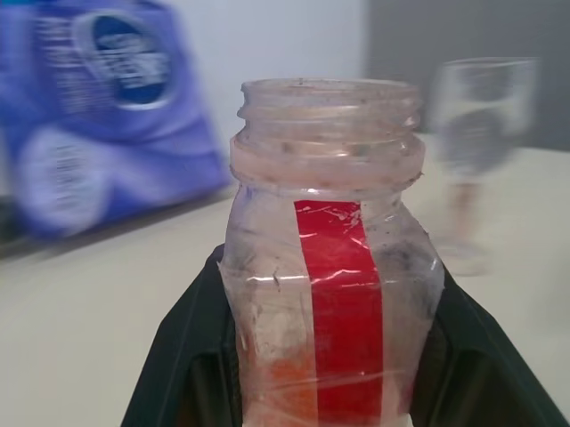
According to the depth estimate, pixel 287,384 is 2.5 in from the camera.
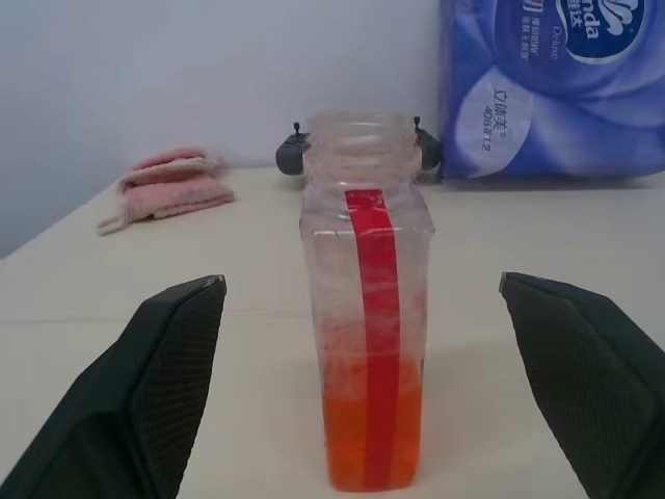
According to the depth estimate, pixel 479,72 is 18.1 in from the camera.
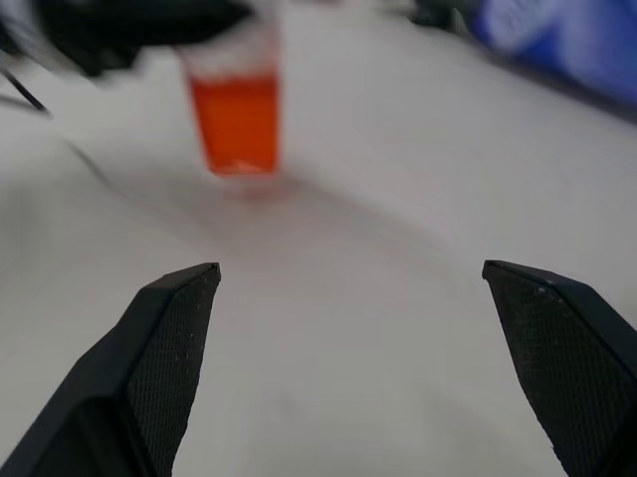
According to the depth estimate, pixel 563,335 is 2.8 in from the camera.
